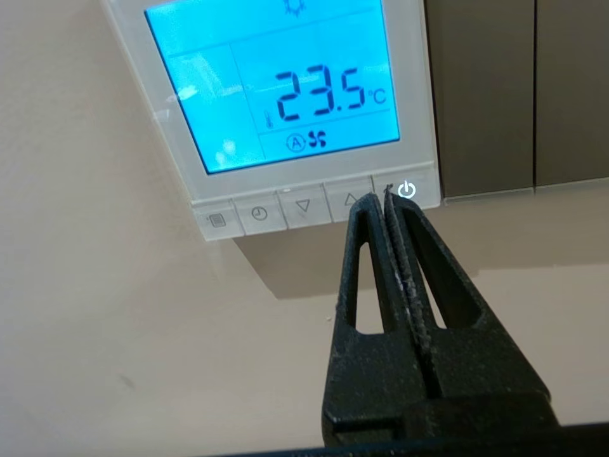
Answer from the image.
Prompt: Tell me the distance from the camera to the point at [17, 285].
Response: 215 millimetres.

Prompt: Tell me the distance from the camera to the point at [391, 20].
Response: 111 millimetres.

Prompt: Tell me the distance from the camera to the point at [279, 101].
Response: 127 millimetres.

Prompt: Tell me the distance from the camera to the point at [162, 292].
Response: 202 millimetres.

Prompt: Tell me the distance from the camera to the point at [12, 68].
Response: 155 millimetres.

